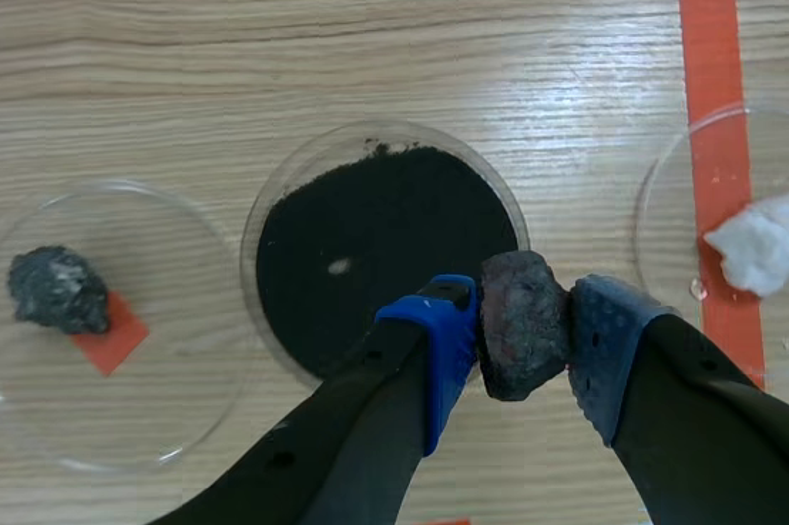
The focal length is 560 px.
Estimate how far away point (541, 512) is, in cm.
19.1
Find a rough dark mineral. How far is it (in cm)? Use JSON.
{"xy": [54, 286], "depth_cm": 16.6}
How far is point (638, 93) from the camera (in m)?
0.201
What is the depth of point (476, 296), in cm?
14.3
